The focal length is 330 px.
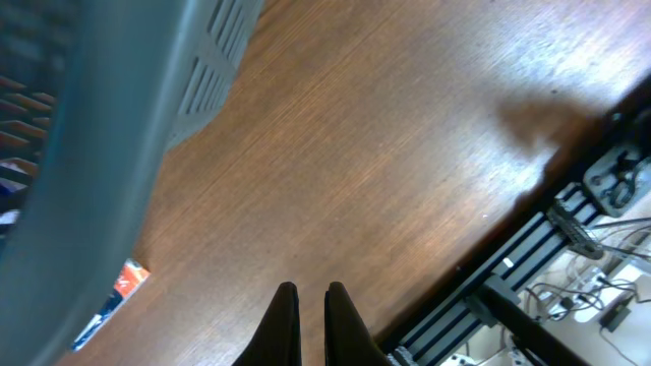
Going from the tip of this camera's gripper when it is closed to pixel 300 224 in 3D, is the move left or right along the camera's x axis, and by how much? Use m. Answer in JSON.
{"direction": "left", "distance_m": 0.025}

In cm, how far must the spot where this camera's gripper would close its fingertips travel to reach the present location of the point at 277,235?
25.3

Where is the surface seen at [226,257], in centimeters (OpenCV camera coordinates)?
(-10.3, 7.6, 34.1)

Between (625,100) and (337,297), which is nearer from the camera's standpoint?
(337,297)

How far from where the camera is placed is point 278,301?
0.264 feet

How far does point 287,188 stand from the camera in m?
0.34

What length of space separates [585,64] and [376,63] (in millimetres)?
223

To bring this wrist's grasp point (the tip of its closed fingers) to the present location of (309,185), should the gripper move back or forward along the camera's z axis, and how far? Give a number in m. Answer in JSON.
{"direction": "forward", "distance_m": 0.241}

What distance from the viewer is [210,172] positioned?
1.063ft

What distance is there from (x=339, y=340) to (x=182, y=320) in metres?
0.35

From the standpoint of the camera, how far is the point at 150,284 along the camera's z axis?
0.34 meters

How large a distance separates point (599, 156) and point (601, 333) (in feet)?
4.85

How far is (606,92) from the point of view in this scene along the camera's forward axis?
35.0 centimetres

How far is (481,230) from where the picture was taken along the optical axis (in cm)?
36.4

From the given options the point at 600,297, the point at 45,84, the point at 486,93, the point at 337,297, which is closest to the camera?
the point at 337,297

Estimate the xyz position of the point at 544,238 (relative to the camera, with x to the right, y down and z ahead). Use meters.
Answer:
(0.236, 0.059, 0.354)

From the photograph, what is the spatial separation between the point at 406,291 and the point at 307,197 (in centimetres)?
15.5

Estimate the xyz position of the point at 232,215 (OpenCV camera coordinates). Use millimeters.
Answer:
(-95, 31, 334)

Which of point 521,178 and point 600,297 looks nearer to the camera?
point 521,178

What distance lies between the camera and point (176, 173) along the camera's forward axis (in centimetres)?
32.1

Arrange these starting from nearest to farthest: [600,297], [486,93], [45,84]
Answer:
[45,84]
[486,93]
[600,297]

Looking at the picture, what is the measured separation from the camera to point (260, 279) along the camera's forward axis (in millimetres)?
349

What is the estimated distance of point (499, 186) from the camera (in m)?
0.36

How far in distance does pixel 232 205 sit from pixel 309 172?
85mm

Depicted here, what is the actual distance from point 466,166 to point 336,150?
140 mm

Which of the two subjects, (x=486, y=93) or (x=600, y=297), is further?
(x=600, y=297)

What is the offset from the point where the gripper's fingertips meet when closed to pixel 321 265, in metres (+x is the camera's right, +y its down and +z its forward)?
(-0.003, 0.054, 0.258)
